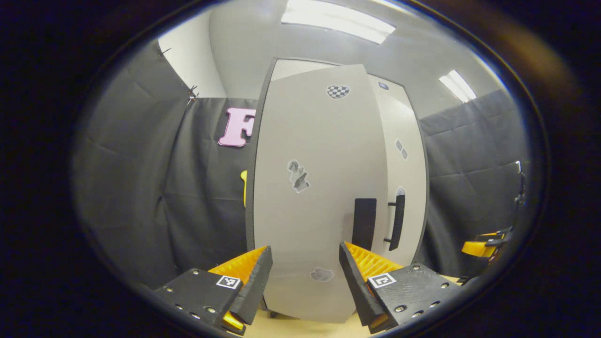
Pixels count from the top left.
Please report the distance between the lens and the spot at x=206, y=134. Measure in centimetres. 83.3cm
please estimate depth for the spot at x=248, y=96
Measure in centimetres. 224.8cm
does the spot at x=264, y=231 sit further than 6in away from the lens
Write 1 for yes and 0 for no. 1
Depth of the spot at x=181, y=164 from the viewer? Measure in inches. 28.1in
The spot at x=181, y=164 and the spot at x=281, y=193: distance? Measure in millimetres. 827mm
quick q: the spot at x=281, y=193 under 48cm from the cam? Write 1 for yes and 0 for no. 1
